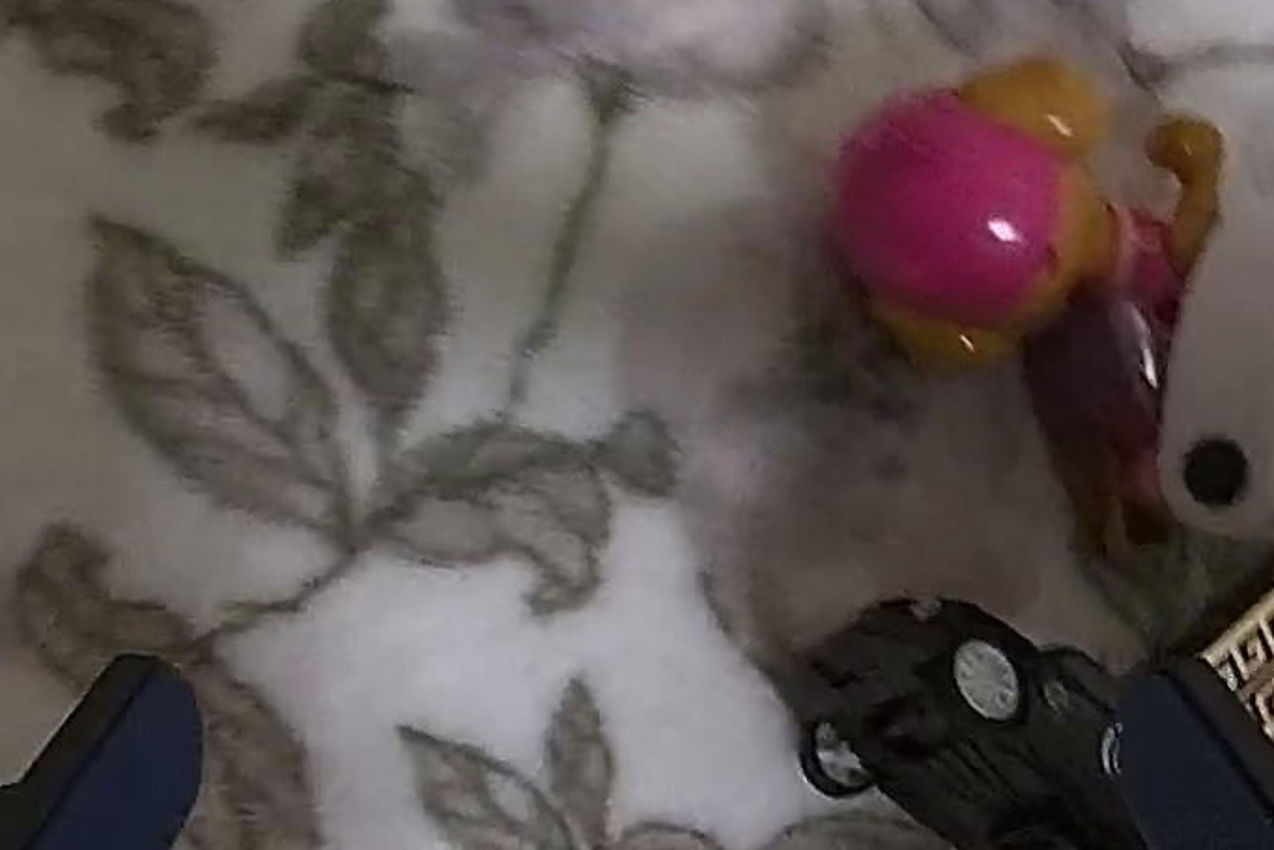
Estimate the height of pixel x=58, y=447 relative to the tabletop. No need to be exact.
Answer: 0 millimetres
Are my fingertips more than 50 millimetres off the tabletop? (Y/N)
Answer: N
